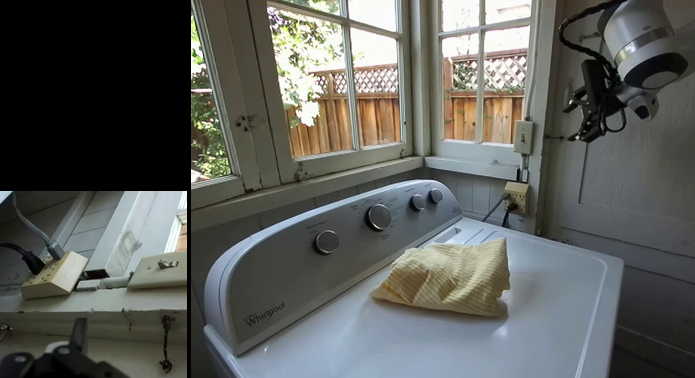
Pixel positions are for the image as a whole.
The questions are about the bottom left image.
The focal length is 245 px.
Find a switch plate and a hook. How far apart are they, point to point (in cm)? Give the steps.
Switch plate: pixel (173, 267), depth ~ 31.9 cm
Hook: pixel (165, 343), depth ~ 30.4 cm
Gap in the image plane ~ 9.7 cm
Depth gap = 31.9 - 30.4 = 1.5 cm
Straight-line distance = sqrt(gap in the image plane**2 + depth gap**2) = sqrt(9.7**2 + 1.5**2) = 9.8 cm
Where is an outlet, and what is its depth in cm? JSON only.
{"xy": [55, 276], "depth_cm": 40.4}
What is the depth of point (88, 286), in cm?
39.1
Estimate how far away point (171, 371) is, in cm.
30.7
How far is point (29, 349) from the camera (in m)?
0.469
